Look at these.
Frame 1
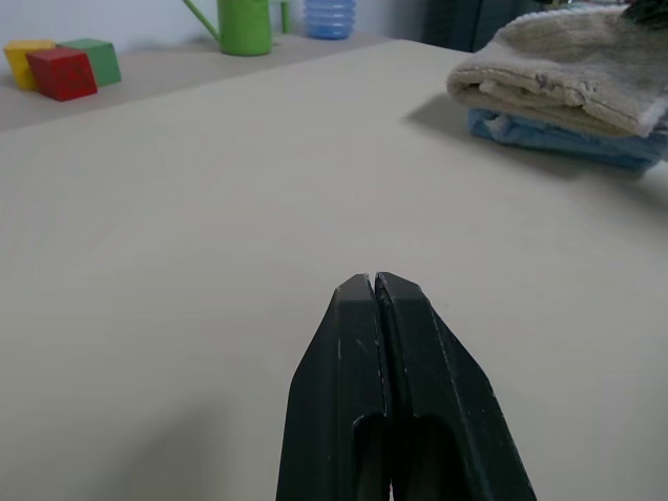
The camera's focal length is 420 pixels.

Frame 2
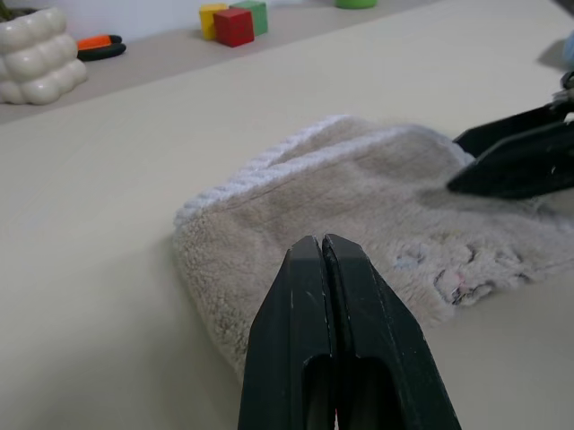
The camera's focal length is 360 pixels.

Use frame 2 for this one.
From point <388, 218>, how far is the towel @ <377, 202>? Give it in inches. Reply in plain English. The 3D distance between point <388, 218> and the towel @ <377, 202> comes to 0.5 in.
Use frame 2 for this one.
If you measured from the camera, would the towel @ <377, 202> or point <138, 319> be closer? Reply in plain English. Of the towel @ <377, 202> and point <138, 319>, the camera is closer to point <138, 319>.
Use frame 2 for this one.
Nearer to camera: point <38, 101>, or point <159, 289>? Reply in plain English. Between point <38, 101> and point <159, 289>, the lens is nearest to point <159, 289>.
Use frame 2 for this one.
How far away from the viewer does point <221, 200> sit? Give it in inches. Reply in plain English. From where the picture was taken, point <221, 200> is about 6.6 in away.
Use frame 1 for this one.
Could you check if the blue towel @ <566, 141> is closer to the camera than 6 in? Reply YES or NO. NO.
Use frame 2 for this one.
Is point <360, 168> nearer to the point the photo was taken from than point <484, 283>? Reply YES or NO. NO.
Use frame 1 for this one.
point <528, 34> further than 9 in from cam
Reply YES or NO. YES.
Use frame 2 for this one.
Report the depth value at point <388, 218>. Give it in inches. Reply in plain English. From where the picture was taken, point <388, 218> is about 6.7 in away.
